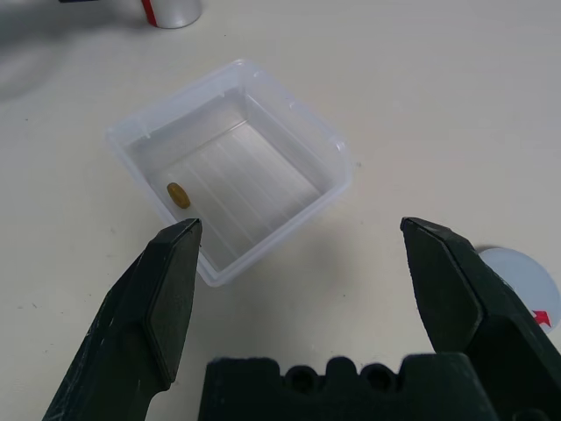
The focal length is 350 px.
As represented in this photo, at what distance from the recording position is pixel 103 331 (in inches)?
2.86

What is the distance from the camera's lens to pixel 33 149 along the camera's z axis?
10.26 inches

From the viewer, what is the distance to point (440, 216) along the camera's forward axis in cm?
22.3

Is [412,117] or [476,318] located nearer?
[476,318]

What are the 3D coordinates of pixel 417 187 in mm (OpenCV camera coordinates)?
(100, -16, 236)

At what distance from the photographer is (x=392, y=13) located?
1.130 ft

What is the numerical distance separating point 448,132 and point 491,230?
0.282 feet

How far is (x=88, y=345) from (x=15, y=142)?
265 millimetres

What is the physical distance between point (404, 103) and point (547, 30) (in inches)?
7.29

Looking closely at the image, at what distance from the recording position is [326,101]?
28.1 cm

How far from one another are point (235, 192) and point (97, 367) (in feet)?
0.581

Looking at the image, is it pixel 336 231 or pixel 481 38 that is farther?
pixel 481 38

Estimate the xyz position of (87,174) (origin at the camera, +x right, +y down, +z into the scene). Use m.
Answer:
(-0.135, -0.026, 0.247)

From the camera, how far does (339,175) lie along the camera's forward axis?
234 millimetres

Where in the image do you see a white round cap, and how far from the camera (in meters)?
(526,282), 0.195 meters

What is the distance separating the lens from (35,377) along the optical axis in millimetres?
177

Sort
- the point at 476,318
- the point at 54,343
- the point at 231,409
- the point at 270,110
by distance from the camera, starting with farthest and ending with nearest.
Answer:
the point at 270,110, the point at 54,343, the point at 476,318, the point at 231,409

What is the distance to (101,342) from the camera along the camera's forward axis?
71 mm
